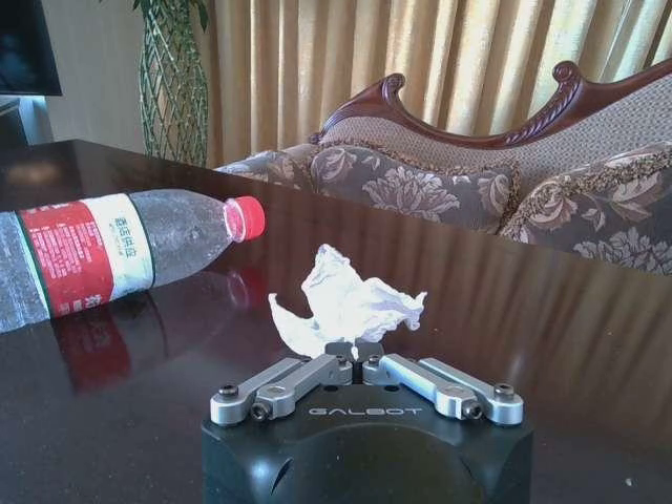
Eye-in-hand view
Q: Depth reading at the surface at (x=571, y=309)? [m] Round it.
A: 0.3
Q: Out of the surface at (x=609, y=272) and the surface at (x=588, y=77), which one is the farther away?
A: surface at (x=588, y=77)
Q: Depth check: is the surface at (x=255, y=84) in front of the surface at (x=627, y=95) from the camera's point of view?
A: nope
Q: I want to know how far the surface at (x=189, y=124) is from the camera. [m] Round it.
A: 2.0
Q: What distance separates the surface at (x=23, y=78) from the camera? [m] Round it.
A: 1.9
Q: For the log: distance between the surface at (x=588, y=77) and the surface at (x=627, y=95)? [m] Round it.
A: 0.5
Q: What is the direct line distance between the surface at (x=571, y=309) and the surface at (x=255, y=84)? [m] Round it.
A: 2.4
